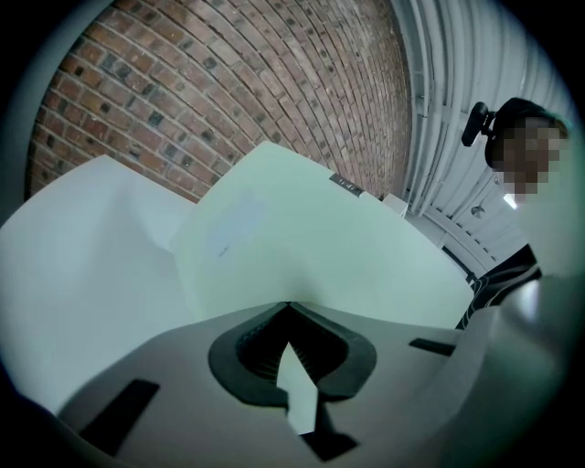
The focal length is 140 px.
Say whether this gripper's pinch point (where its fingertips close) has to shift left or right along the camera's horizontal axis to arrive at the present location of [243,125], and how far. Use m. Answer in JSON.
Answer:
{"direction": "left", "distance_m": 0.178}

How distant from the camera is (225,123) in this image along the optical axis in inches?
14.50

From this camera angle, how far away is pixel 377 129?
0.754m

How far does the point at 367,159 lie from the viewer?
0.909 meters

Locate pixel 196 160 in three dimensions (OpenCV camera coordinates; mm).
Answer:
(-328, -253, 391)

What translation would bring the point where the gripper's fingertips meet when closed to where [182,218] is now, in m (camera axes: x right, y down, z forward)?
(-0.328, -0.098, 0.233)

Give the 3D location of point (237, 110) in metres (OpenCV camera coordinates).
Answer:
(-0.184, -0.419, 0.358)

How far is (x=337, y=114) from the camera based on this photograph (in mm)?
554

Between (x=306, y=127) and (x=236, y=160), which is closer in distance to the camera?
(x=236, y=160)

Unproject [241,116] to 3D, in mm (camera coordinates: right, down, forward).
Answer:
(-173, -406, 380)

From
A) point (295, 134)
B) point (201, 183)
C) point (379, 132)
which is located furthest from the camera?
point (379, 132)

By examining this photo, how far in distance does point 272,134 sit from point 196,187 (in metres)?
0.360

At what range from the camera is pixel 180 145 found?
33.0 centimetres

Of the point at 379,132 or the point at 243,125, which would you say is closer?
the point at 243,125

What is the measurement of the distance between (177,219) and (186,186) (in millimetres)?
179

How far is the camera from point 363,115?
2.053 ft

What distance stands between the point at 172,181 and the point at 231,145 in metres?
0.248

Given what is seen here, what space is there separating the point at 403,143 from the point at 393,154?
0.251 meters

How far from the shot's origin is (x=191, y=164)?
1.268ft

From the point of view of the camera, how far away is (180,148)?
336 millimetres

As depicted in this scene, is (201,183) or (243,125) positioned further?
(201,183)

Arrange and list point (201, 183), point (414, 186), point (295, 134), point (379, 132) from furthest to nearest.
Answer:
1. point (414, 186)
2. point (379, 132)
3. point (295, 134)
4. point (201, 183)

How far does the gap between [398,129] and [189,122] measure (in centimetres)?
154.8

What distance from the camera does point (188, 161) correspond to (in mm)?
376

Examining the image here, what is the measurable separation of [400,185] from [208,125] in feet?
7.877

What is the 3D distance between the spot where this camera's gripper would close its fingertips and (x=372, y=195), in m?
1.533
